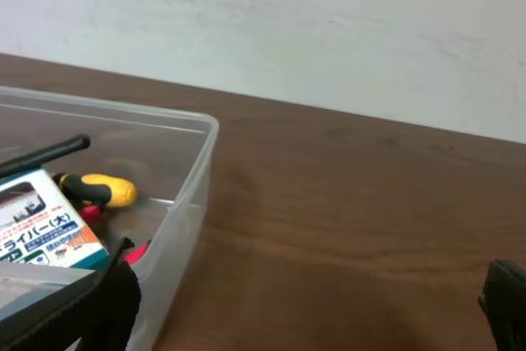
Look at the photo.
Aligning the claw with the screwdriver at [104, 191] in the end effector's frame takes 17 cm to the left and 8 cm down.
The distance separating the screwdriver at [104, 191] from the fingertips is 27 cm.
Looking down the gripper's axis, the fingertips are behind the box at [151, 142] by 24 cm.
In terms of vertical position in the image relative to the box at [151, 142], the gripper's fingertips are further down.
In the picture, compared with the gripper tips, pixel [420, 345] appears lower.
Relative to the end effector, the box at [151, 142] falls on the left.
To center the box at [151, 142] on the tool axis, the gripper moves 15 cm to the left and 5 cm down.
